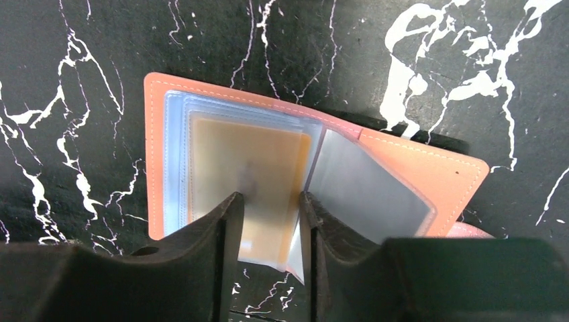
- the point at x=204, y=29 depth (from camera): 0.124 m
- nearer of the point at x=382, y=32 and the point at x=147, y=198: The point at x=382, y=32
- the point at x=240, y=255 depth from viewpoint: 0.181 m
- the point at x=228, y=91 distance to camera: 0.134 m
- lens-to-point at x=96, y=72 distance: 0.139 m
